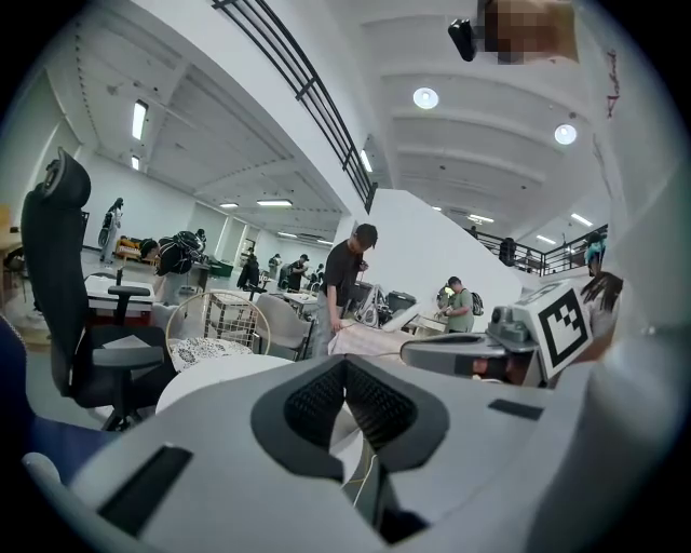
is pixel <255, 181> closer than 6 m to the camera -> Yes
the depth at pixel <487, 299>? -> About 2.97 m
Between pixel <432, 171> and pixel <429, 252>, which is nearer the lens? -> Pixel <429, 252>
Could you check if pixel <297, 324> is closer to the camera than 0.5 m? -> No
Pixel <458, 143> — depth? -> About 3.67 m
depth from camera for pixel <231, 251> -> About 5.40 m
